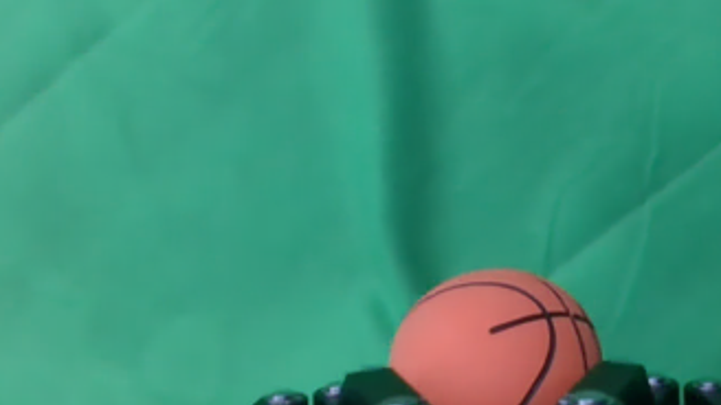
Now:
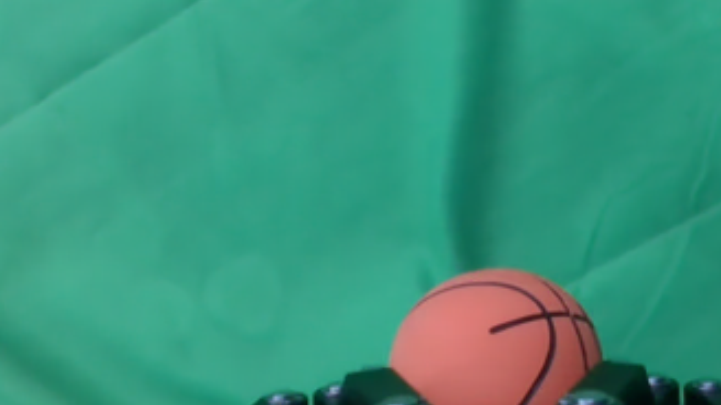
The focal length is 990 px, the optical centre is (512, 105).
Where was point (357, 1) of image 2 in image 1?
[259, 24]
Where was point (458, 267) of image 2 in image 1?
[411, 293]
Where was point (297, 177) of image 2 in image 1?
[223, 223]
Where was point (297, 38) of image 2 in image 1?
[201, 74]
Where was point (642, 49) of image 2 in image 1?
[570, 29]
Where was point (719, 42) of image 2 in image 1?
[649, 9]
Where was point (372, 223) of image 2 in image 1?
[311, 260]
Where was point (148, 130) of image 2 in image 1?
[53, 199]
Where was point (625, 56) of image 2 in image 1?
[553, 38]
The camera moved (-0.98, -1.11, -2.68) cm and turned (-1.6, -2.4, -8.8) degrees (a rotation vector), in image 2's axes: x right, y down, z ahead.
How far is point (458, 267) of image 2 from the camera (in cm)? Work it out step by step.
Match in image 1: (411, 293)
Lens distortion: small
Corrected for the turn = (411, 293) rotated by (1.6, 2.4, 8.8) degrees = (428, 250)
Parallax in x = 428 - 458 = -30 px
Pixels from centre = 428 - 512 = -84 px
Depth = (focal length * move right - pixels from centre * move ahead) / parallax = (990 * (-0.98) - (-84) * (-2.68)) / (-30) = (-970.2 - 225.12) / (-30) = -1195.32 / (-30) = 39.8 cm
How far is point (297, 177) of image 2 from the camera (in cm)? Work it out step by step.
Match in image 1: (223, 223)
Lens distortion: small
Corrected for the turn = (223, 223) rotated by (1.6, 2.4, 8.8) degrees = (256, 152)
Parallax in x = 256 - 297 = -41 px
Pixels from centre = 256 - 512 = -256 px
Depth = (focal length * move right - pixels from centre * move ahead) / parallax = (990 * (-0.98) - (-256) * (-2.68)) / (-41) = (-970.2 - 686.08) / (-41) = -1656.28 / (-41) = 40.4 cm
